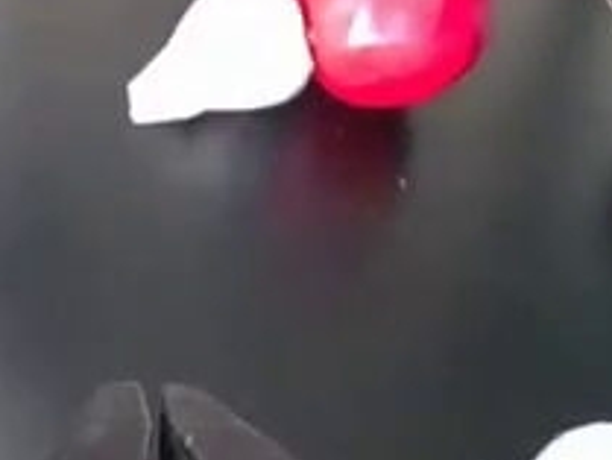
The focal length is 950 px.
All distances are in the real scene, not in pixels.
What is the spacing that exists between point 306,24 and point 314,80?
0.03 m

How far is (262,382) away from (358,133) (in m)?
0.12

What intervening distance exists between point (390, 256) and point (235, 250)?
0.05m

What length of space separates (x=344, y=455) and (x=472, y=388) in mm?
50

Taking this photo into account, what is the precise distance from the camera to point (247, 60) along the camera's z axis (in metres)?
0.33

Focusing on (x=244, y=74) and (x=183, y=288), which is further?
(x=244, y=74)

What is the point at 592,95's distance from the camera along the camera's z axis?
414 mm

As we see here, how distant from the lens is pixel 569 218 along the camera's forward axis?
0.36 m

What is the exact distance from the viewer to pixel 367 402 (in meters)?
0.29

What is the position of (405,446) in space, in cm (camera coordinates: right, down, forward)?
(2.7, 6.2, 28.1)

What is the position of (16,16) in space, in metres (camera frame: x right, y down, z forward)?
(-0.108, -0.081, 0.346)

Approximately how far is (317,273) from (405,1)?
3.68 inches

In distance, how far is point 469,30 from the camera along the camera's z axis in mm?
338

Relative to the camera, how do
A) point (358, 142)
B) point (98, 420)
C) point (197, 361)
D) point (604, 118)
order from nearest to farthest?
1. point (98, 420)
2. point (197, 361)
3. point (358, 142)
4. point (604, 118)

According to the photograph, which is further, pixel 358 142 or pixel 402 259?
pixel 358 142

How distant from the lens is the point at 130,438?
0.09 m

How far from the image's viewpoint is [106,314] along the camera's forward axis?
27.6 cm

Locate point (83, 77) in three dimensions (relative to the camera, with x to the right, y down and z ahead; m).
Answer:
(-0.079, -0.055, 0.335)

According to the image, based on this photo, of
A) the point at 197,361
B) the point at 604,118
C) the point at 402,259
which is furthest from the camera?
the point at 604,118

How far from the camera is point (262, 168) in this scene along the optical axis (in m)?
0.33

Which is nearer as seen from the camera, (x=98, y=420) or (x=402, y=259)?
(x=98, y=420)

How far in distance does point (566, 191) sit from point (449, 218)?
52mm

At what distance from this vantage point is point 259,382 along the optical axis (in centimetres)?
27.9
